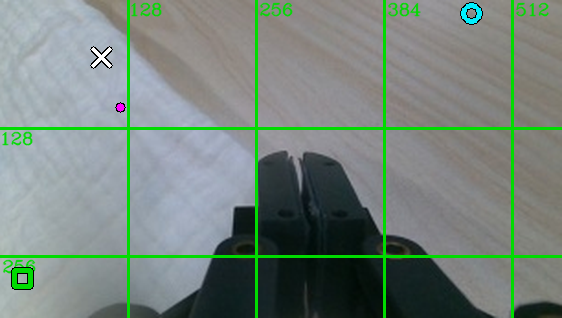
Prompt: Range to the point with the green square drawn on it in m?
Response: Estimated at 0.130 m.

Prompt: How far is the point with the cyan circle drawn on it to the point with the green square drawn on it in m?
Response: approx 0.183 m

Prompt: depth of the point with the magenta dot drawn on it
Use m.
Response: I'd estimate 0.158 m.

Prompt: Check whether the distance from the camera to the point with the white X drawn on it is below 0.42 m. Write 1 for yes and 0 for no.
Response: 1

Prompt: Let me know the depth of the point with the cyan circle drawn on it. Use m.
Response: 0.148 m.

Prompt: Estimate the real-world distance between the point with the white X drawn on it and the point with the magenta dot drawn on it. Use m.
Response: 0.036 m or so.

